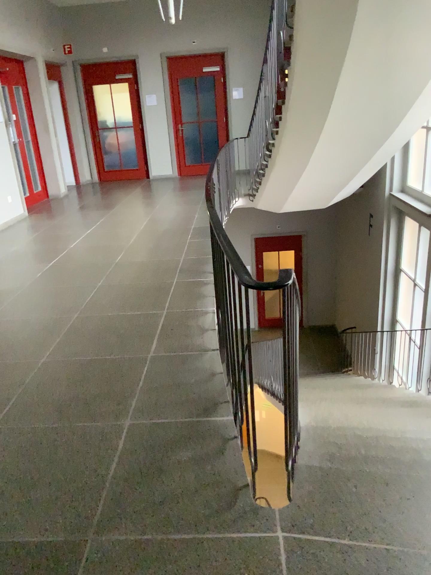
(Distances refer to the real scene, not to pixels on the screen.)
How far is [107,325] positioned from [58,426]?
115 cm

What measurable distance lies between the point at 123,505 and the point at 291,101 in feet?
12.5

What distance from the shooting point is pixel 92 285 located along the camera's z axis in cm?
425

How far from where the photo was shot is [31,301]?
3992 millimetres

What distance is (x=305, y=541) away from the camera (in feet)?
5.46

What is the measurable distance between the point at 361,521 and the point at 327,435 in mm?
1054

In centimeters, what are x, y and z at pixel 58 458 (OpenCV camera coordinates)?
(-71, 80, 215)

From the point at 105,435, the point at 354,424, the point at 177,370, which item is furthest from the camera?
the point at 354,424

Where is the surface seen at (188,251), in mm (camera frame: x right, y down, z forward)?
(-271, -310, 4984)

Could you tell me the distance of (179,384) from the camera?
2680 millimetres

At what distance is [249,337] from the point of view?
5.34 feet

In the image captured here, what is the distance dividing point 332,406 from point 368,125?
9.09 ft

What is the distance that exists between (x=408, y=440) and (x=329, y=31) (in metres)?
2.85

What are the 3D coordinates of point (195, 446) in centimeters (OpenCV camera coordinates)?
(-9, 76, 217)

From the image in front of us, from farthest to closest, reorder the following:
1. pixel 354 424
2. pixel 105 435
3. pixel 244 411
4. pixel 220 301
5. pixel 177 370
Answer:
pixel 354 424 > pixel 177 370 > pixel 220 301 > pixel 105 435 > pixel 244 411

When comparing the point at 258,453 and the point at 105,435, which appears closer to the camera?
the point at 258,453

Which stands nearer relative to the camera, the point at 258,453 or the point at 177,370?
the point at 258,453

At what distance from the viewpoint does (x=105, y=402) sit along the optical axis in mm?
2549

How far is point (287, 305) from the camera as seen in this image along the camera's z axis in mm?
1742

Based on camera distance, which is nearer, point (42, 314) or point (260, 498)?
point (260, 498)

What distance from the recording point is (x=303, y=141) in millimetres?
4977

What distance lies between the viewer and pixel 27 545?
1.71 m

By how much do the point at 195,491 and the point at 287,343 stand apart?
72 cm
